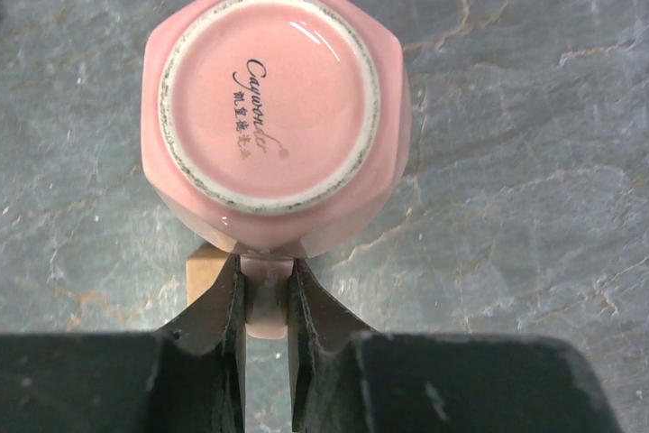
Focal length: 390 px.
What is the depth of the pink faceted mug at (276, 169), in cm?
10.2
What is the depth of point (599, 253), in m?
0.197
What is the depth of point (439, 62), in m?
0.188
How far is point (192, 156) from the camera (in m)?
0.094
